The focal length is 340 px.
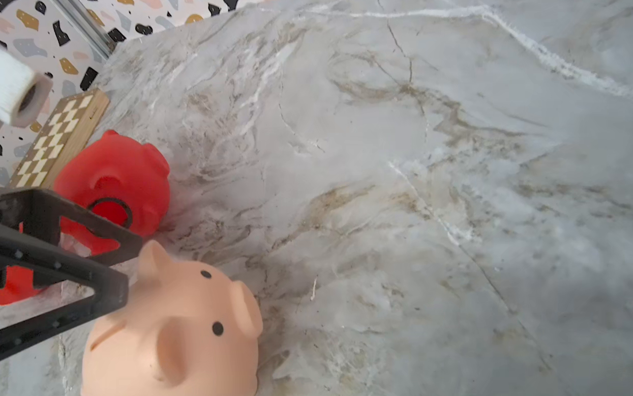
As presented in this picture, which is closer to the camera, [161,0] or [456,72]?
[456,72]

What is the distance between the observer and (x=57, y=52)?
66.8 cm

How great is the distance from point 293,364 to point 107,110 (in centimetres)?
54.5

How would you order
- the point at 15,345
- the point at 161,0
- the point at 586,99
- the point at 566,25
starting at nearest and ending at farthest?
the point at 15,345 < the point at 586,99 < the point at 566,25 < the point at 161,0

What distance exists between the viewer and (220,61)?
499mm

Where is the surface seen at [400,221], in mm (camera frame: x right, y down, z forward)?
(61, 17, 274)

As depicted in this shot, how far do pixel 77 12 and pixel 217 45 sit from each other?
41.2 cm

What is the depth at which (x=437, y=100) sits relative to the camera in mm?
324

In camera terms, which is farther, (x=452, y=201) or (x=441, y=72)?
(x=441, y=72)

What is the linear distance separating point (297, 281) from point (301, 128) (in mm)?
159

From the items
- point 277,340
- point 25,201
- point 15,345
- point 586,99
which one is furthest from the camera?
point 586,99

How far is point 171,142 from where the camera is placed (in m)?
0.44

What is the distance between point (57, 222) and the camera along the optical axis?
0.700 feet

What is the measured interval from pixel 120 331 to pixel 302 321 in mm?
131

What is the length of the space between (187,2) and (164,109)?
0.801 feet

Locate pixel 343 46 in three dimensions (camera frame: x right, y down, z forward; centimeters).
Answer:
(2.6, -15.8, 41.2)

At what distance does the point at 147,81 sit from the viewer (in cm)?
56.2

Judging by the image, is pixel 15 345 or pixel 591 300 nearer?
pixel 15 345

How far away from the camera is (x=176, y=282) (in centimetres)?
18.9

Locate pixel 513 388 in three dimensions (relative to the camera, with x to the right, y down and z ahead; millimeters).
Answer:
(104, 97, 200)

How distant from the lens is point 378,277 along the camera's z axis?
10.06 inches

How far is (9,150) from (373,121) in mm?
710

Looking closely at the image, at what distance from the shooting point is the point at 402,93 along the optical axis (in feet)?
1.12
